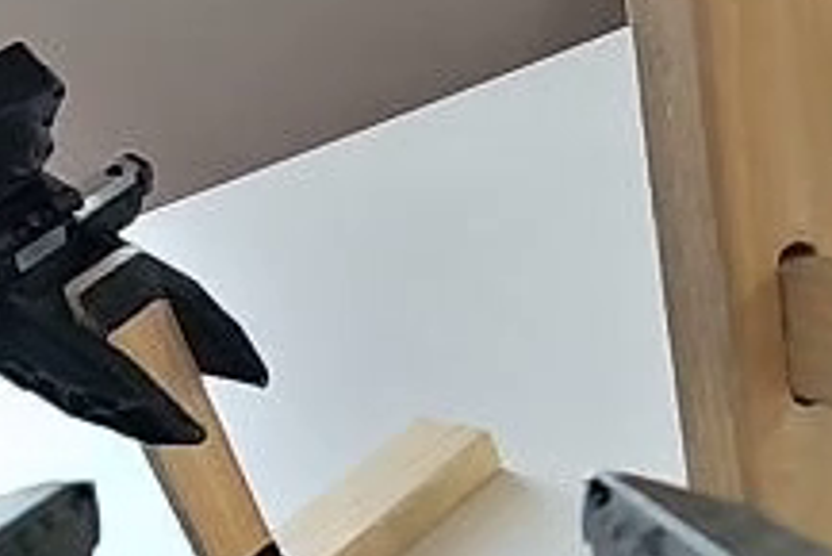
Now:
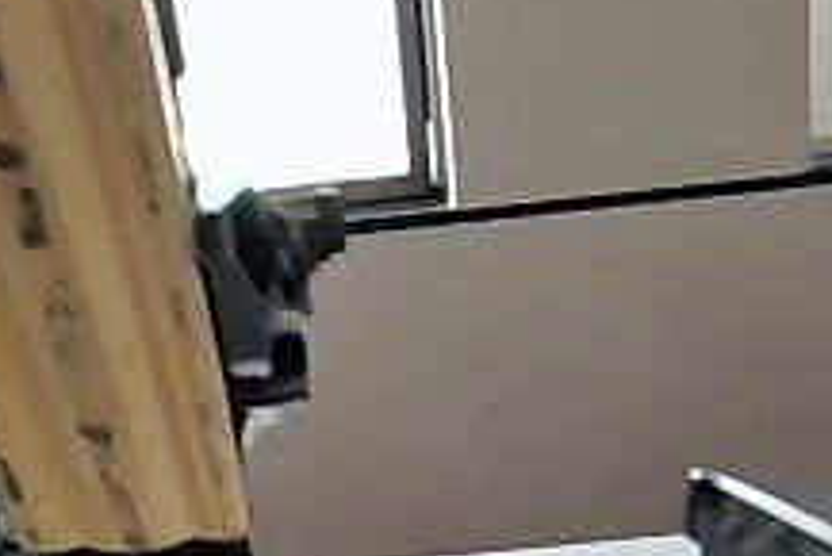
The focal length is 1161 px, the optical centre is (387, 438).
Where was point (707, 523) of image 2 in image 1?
on the gripper
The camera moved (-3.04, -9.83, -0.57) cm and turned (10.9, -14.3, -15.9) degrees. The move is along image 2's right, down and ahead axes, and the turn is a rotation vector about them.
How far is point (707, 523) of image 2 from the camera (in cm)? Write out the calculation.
In image 1: it moves with the camera, so can't triangulate
Depth by eye: about 10.4 cm
